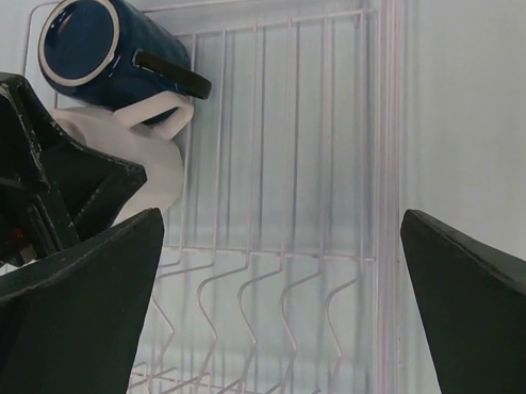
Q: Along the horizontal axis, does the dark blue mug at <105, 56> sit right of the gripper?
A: No
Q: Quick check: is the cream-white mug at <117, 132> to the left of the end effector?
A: Yes
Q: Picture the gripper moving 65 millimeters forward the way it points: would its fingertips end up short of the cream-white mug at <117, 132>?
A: Yes
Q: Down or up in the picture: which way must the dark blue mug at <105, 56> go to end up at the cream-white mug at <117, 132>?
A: Down
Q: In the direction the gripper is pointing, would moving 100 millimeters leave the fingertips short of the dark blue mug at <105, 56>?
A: Yes
